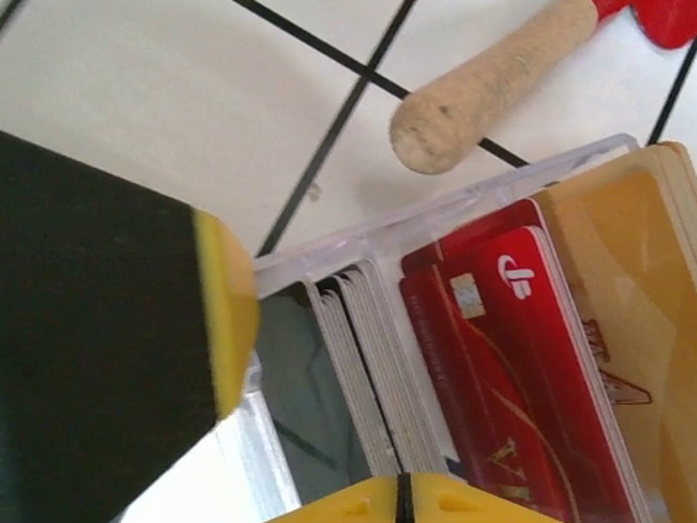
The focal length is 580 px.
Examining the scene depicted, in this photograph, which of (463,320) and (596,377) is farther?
(463,320)

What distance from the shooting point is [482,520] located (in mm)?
71

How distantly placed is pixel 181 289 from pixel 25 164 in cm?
2.7

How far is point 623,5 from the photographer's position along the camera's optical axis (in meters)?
0.20

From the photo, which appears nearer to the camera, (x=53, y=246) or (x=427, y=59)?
(x=53, y=246)

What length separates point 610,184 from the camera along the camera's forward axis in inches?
4.86

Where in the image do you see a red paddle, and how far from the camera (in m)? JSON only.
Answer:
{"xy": [539, 47], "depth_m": 0.169}

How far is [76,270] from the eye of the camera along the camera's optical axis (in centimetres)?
7.8

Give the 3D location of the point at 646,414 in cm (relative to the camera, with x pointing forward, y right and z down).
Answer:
(12.6, 6.8, 3.5)

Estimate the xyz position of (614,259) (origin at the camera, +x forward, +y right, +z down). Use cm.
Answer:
(12.5, 5.9, -0.1)

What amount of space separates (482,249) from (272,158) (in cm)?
8.0

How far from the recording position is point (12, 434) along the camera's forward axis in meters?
0.07

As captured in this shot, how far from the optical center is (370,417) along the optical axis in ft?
0.40

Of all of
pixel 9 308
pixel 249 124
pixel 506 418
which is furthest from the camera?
pixel 249 124

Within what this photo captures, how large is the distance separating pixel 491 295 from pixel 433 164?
3.9 centimetres

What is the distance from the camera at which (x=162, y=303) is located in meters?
0.09

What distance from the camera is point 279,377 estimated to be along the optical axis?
0.13 m

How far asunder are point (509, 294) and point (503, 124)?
0.09m
